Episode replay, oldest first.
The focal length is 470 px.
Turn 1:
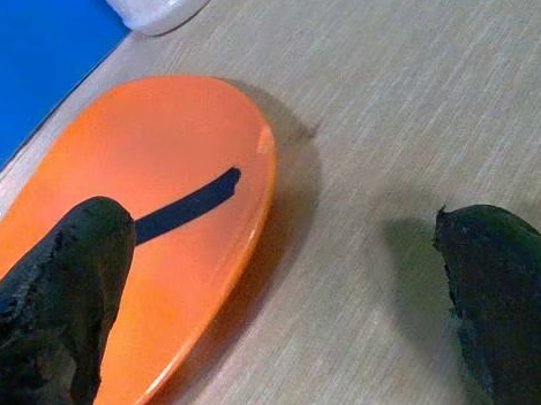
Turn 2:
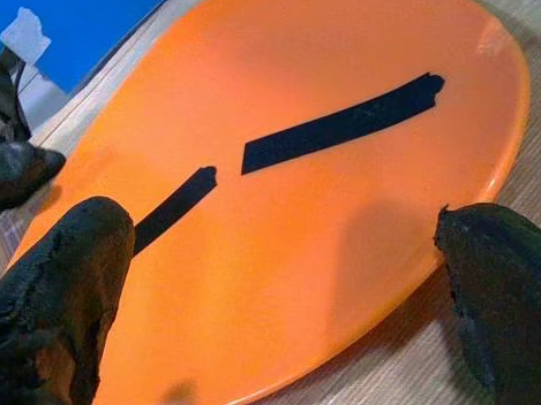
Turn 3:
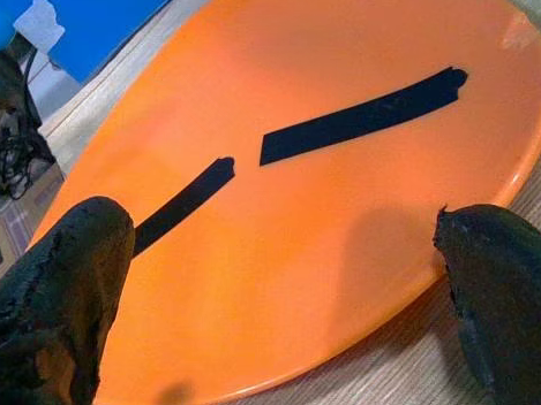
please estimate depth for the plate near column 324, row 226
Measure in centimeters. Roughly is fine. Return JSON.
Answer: {"estimate_cm": 14}
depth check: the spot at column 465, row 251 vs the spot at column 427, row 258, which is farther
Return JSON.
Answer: {"estimate": "spot at column 427, row 258"}
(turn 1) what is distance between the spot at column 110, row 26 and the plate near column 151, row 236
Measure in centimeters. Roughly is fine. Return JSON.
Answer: {"estimate_cm": 28}
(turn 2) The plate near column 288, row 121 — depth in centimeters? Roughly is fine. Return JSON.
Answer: {"estimate_cm": 17}
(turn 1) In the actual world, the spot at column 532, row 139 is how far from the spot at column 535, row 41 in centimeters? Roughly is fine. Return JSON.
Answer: {"estimate_cm": 4}
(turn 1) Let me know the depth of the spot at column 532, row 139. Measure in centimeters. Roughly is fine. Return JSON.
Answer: {"estimate_cm": 14}
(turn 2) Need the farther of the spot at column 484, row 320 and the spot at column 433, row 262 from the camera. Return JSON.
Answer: {"estimate": "spot at column 433, row 262"}
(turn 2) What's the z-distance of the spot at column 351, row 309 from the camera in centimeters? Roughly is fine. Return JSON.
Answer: {"estimate_cm": 12}
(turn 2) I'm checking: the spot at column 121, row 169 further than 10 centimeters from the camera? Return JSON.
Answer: {"estimate": true}
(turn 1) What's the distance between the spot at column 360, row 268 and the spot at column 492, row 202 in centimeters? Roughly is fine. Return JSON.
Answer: {"estimate_cm": 4}
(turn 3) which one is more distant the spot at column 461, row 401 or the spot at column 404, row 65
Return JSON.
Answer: {"estimate": "spot at column 404, row 65"}
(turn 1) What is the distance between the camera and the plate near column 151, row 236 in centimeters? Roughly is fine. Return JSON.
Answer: {"estimate_cm": 21}
